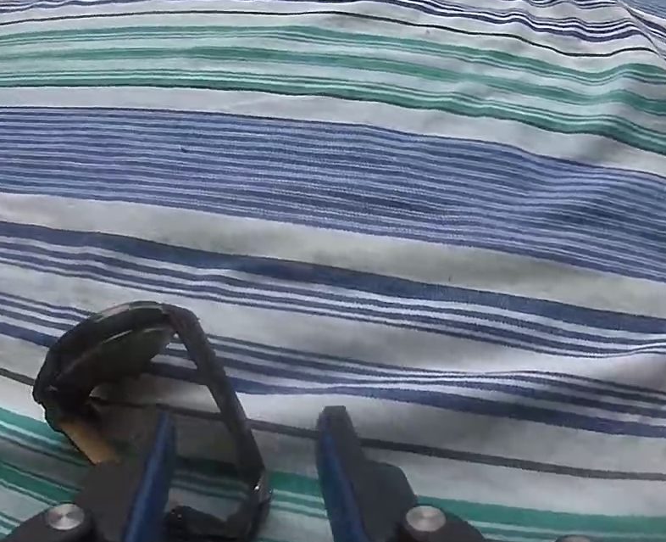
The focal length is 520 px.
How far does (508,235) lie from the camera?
0.584 feet

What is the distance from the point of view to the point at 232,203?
18.5 cm

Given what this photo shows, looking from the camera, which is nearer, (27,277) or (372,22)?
(27,277)

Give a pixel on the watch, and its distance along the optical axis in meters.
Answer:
(116, 364), 0.138 meters

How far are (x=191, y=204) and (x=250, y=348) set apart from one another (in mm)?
61

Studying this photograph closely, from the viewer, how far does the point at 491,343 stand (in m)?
0.159

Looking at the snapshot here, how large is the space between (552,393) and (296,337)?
0.274 feet

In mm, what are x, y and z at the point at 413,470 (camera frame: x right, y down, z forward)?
(25, 57, 141)

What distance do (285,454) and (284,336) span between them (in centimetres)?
3.7

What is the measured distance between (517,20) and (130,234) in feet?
0.726

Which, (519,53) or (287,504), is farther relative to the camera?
(519,53)

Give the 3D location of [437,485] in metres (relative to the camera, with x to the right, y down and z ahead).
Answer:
(0.032, 0.061, 0.139)

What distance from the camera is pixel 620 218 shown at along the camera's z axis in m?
0.183

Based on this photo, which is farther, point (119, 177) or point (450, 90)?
point (450, 90)

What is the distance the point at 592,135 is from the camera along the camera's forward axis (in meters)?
0.203

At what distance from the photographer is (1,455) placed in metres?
0.137

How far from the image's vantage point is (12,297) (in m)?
0.166

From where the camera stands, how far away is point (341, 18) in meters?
0.239
